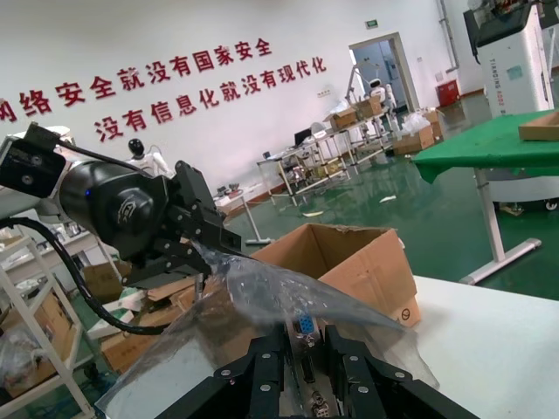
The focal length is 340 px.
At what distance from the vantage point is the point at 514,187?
214.9cm

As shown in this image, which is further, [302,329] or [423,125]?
[423,125]

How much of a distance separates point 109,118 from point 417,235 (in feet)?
13.27

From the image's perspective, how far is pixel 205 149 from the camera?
504.2 cm

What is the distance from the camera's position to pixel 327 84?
19.202 feet

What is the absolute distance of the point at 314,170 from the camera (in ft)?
16.48

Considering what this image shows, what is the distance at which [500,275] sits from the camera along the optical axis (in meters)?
1.76

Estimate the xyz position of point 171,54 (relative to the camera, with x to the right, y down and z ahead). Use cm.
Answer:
(-153.4, -219.6, 474.9)

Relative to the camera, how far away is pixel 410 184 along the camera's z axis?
371.1 cm

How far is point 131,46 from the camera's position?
450.3 cm

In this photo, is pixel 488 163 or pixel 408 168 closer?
pixel 488 163

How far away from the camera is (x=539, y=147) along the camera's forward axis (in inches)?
42.87

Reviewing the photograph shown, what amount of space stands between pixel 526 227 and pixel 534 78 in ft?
2.87

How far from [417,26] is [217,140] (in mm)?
4601

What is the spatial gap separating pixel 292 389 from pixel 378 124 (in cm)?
557.0

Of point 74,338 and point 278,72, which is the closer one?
point 74,338

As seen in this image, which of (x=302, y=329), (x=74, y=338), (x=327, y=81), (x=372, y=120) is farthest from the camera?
(x=327, y=81)

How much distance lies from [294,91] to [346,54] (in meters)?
1.26

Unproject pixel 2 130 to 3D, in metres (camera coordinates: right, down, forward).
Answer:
(-3.223, -0.937, 3.905)

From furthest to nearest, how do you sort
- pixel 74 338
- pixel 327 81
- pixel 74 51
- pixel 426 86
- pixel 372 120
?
1. pixel 426 86
2. pixel 327 81
3. pixel 372 120
4. pixel 74 51
5. pixel 74 338

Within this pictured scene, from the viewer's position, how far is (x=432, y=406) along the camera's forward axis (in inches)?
3.71

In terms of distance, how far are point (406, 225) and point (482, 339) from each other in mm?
2395

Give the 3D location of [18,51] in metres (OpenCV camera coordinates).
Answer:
(-3.067, -1.877, 3.953)
